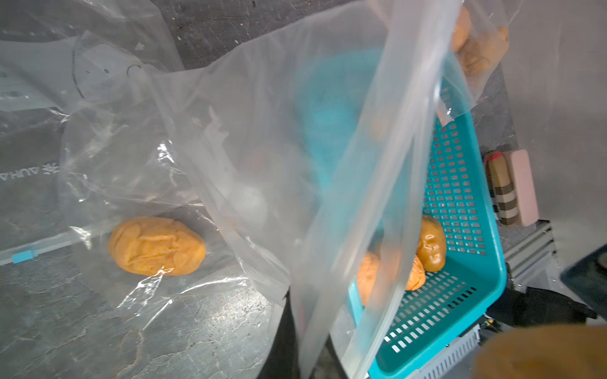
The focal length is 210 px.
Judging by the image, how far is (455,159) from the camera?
0.33m

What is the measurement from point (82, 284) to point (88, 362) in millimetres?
78

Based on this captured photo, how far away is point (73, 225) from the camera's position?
0.742 ft

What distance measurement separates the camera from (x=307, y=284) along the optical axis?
89mm

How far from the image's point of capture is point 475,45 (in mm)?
408

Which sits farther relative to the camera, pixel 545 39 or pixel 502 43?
pixel 545 39

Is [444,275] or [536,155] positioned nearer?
[444,275]

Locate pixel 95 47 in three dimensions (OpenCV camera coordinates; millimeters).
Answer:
(-233, -140, 237)

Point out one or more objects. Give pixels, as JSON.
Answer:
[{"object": "zipper bag", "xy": [263, 148]}]

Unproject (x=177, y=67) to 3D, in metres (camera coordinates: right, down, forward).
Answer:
(-0.160, -0.137, 0.271)

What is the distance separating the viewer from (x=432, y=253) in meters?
0.34

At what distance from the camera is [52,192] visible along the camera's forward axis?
0.22 m

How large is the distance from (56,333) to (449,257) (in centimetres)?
53.6

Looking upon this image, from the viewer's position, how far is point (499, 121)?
0.51 metres

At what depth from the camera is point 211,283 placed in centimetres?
27.1

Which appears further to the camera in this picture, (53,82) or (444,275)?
(444,275)

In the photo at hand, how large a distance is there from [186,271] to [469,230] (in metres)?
0.41

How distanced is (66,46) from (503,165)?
73.2cm
